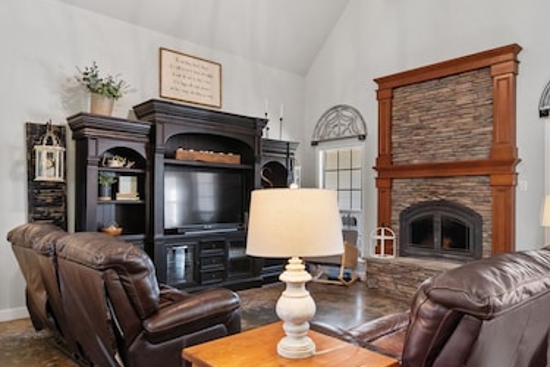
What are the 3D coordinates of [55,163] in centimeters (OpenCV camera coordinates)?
(-234, -21, 429)

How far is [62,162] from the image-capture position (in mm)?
4358

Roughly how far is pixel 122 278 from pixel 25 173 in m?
2.77

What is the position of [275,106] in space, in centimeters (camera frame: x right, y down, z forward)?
(0, -130, 678)

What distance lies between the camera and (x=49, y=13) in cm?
450

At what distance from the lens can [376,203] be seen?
19.8 ft

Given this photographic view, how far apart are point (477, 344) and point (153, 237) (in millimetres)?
3910

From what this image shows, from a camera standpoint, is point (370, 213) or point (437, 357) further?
point (370, 213)

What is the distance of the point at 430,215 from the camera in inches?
208

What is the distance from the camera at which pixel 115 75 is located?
16.3 feet

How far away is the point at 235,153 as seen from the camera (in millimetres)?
6077

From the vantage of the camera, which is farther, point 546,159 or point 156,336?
point 546,159

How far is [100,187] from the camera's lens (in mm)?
4668

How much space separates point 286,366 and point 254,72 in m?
5.57

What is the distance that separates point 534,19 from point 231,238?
445 centimetres

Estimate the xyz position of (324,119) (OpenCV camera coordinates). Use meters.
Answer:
(0.86, -1.09, 6.84)

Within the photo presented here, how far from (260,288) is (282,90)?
3.35m

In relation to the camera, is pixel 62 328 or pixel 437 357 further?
pixel 62 328

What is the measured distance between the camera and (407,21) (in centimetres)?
567

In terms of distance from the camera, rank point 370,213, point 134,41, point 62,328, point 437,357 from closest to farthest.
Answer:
1. point 437,357
2. point 62,328
3. point 134,41
4. point 370,213

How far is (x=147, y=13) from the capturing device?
5.10m

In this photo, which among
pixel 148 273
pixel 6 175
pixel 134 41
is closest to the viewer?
pixel 148 273

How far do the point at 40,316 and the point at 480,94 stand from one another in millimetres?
5277
